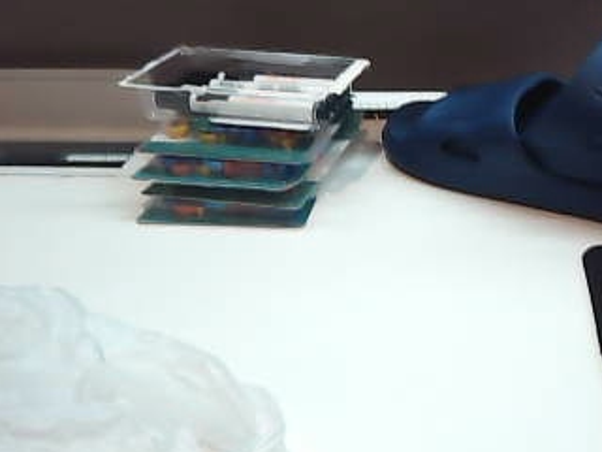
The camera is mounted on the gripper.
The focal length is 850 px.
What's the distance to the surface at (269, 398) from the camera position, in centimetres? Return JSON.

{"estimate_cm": 40.3}

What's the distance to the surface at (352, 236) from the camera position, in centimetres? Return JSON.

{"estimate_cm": 62.1}

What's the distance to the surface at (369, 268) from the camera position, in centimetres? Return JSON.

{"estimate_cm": 57.9}

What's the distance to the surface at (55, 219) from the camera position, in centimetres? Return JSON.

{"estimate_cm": 68.5}

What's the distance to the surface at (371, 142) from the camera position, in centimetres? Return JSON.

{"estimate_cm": 76.8}

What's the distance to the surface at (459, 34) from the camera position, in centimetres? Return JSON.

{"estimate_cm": 77.1}

